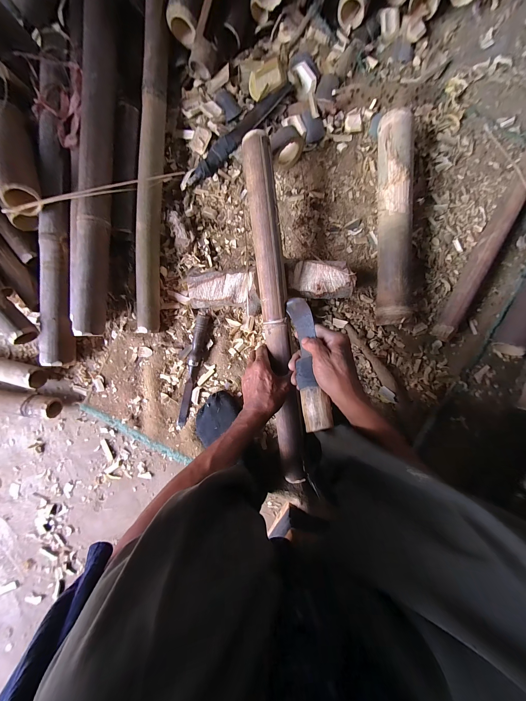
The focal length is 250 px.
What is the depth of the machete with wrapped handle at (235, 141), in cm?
51.7
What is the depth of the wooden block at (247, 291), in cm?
51.2
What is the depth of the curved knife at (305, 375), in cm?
40.4
